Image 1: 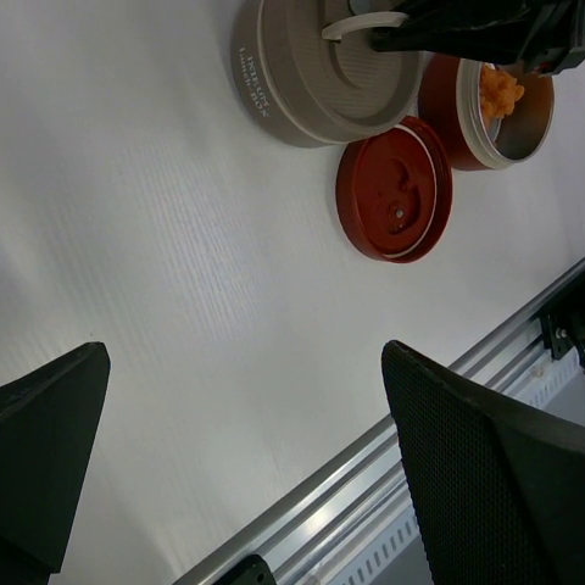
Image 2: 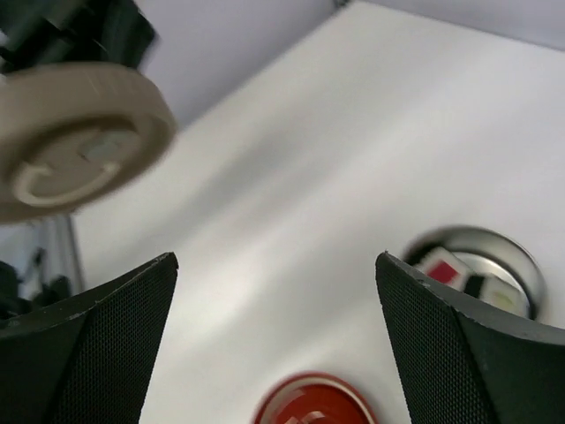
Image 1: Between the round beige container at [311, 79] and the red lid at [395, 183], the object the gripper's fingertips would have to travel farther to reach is the red lid.
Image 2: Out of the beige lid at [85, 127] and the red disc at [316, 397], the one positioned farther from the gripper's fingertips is the red disc.
